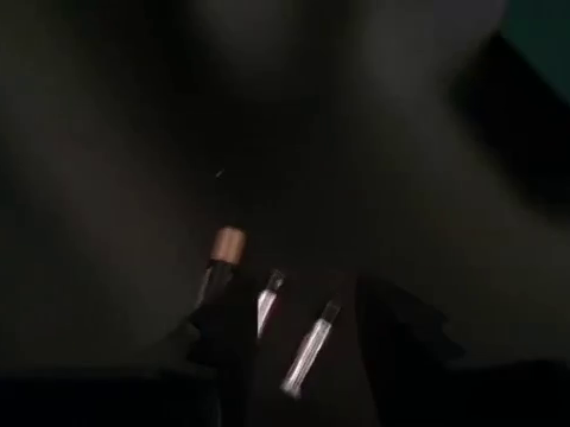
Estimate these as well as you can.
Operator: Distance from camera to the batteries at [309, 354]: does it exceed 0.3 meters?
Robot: No.
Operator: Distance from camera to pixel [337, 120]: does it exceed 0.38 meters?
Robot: No.
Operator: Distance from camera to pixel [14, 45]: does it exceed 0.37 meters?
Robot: No.
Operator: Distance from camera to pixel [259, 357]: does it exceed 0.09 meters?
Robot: Yes.
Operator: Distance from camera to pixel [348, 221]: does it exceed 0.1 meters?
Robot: Yes.
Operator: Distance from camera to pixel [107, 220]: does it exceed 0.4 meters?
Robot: No.
